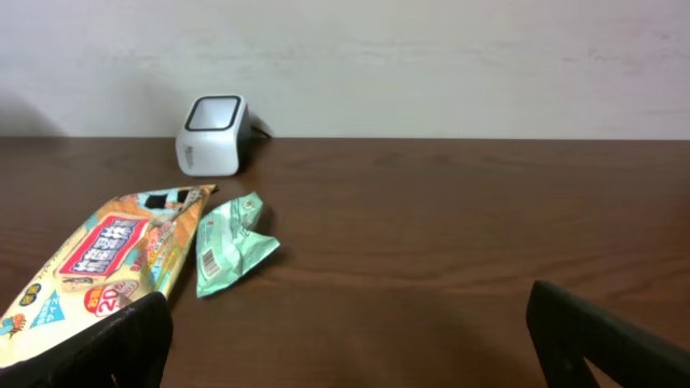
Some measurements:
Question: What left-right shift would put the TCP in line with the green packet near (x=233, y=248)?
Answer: Left: 9.8 cm.

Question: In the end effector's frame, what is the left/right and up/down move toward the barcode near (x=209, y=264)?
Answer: Left: 11.9 cm and down: 11.6 cm.

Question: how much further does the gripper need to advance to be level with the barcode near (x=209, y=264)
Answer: Roughly 18.4 cm.

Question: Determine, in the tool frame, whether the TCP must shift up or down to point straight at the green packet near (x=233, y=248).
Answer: Down.

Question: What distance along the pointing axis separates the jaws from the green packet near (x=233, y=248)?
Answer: Roughly 19.1 cm.

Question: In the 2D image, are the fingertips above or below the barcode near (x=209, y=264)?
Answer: Below.

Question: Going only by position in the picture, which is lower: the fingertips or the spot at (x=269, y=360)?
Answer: The spot at (x=269, y=360).

